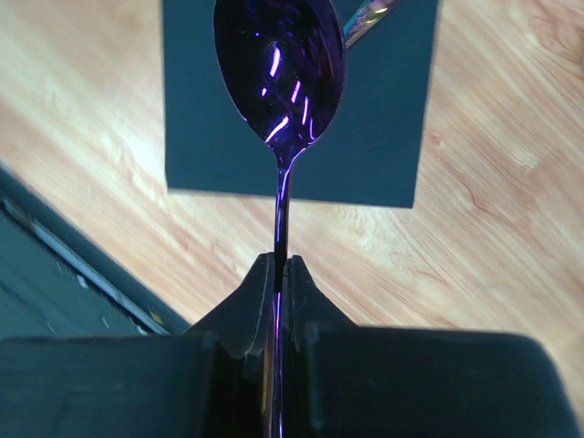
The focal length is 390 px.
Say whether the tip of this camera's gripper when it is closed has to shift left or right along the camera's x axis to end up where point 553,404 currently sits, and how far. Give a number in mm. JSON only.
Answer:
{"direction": "right", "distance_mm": 27}

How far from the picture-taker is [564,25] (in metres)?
0.267

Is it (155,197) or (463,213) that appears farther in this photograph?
(155,197)

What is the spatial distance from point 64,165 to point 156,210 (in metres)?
0.089

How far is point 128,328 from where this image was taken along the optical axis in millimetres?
368

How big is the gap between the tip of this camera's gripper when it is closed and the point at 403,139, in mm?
189

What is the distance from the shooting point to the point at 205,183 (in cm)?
32.2

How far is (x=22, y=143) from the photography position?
12.98 inches

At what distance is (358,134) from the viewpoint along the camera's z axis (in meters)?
0.300

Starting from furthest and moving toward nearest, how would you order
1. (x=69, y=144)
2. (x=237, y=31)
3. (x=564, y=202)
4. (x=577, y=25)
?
1. (x=69, y=144)
2. (x=564, y=202)
3. (x=577, y=25)
4. (x=237, y=31)

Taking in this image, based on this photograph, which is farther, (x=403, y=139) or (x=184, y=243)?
(x=184, y=243)

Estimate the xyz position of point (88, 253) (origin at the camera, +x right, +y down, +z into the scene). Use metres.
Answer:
(-0.188, 0.032, 0.354)

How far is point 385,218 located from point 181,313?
0.203 meters

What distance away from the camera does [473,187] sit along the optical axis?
0.993ft

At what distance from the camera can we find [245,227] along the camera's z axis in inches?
13.02

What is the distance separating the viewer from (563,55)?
27.3 cm

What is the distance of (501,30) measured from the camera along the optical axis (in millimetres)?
272

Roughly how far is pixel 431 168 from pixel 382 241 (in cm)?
6.8

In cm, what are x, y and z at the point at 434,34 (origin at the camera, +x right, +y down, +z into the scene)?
(10.0, -12.9, 27.6)

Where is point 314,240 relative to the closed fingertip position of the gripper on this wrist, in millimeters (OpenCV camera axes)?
(24, 1, 178)

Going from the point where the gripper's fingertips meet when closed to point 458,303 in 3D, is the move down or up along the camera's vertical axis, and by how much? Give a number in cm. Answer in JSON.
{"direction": "down", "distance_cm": 5.4}

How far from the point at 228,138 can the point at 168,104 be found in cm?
5.5

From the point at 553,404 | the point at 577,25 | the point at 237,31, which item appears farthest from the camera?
the point at 577,25

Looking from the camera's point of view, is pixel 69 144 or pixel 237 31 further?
pixel 69 144

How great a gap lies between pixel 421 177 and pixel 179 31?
21.4 cm

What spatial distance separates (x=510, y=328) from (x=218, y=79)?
31.2cm

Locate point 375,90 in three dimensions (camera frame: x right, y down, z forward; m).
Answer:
(0.061, -0.095, 0.290)
